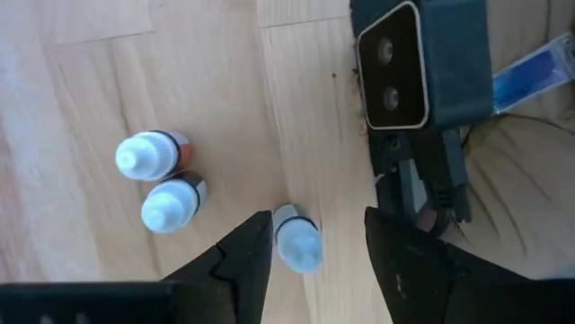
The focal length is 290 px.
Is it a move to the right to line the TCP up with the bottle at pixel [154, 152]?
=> No.
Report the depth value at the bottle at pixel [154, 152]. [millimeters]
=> I'd say 96 millimeters.
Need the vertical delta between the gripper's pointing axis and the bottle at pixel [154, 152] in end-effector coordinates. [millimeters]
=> Estimate: 27 millimeters up.
